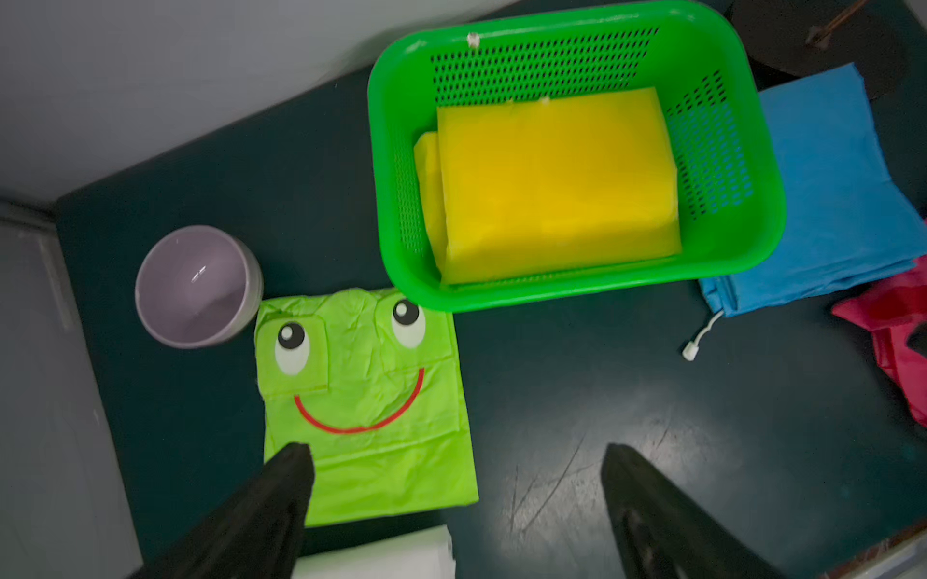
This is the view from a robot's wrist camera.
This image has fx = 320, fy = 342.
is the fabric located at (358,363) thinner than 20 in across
yes
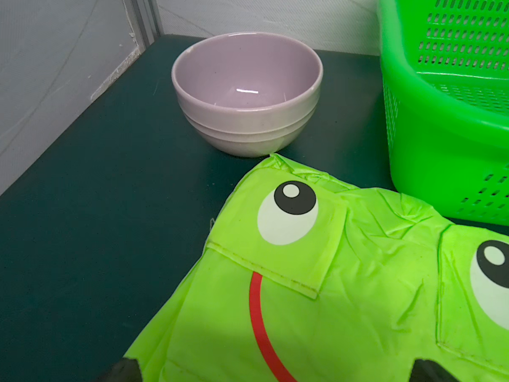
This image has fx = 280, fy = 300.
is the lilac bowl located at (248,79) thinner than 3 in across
no
